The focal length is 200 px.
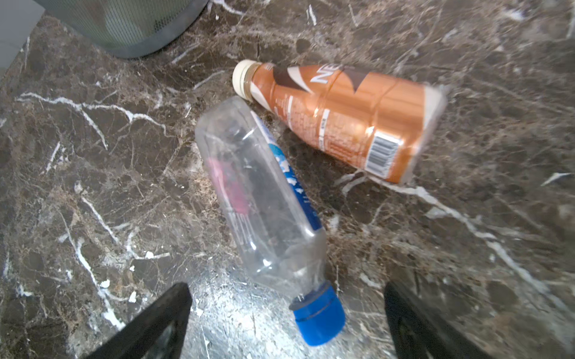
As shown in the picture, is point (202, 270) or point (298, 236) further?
point (202, 270)

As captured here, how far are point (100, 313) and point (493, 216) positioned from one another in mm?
353

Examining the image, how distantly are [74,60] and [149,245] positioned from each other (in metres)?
0.304

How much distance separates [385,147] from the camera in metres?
0.111

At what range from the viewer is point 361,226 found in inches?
6.30

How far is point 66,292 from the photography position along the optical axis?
0.711 feet

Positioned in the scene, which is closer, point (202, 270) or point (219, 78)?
point (202, 270)

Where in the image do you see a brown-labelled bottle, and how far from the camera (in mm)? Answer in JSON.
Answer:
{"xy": [342, 118], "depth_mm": 121}

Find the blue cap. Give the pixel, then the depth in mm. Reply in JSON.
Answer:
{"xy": [317, 317], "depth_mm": 120}

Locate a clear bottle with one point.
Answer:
(261, 202)

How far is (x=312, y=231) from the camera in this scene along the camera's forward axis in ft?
0.394

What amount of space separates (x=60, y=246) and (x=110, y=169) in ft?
0.322

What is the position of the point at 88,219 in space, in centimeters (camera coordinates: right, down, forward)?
(-22.7, 4.5, 23.0)

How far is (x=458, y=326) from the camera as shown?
0.439ft

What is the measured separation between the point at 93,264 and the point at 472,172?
36.3 cm

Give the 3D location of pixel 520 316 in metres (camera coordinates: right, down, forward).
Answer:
(0.148, 0.083, 0.128)

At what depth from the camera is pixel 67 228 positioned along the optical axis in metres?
0.235

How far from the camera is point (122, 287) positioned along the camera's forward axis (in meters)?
0.201

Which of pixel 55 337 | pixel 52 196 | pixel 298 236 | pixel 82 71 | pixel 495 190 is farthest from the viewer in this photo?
pixel 82 71

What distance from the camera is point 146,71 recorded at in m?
0.256
